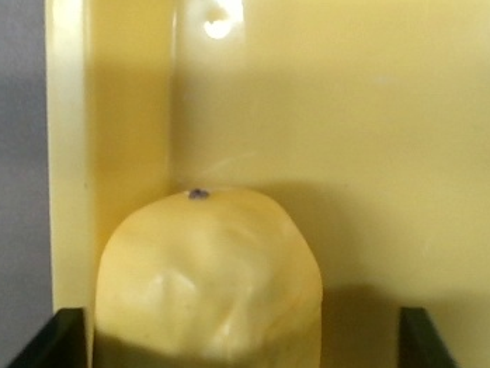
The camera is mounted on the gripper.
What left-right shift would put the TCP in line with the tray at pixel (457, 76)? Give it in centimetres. 6.1 cm to the right
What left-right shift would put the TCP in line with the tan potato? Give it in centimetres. 0.7 cm to the left
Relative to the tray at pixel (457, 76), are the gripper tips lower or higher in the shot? lower
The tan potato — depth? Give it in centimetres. about 12.8 cm
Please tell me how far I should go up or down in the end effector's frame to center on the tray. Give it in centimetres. 8.1 cm up
